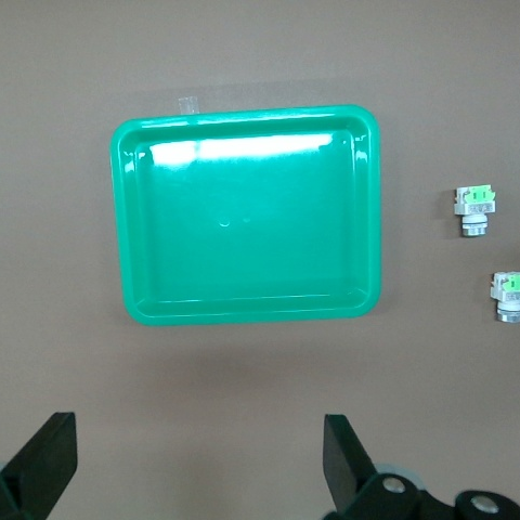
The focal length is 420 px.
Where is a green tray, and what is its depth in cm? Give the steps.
Pixel: (249, 210)
Endpoints: (117, 222), (379, 209)
Size in the image = √((379 - 117)² + (222 - 209)²) = 262 px
True size ≈ 32.9 cm
Depth = focal length × true size / size in the image = 420 × 32.9 / 262 = 52.7 cm
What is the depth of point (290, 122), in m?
0.527
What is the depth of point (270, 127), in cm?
53.2
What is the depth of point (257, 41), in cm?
52.3
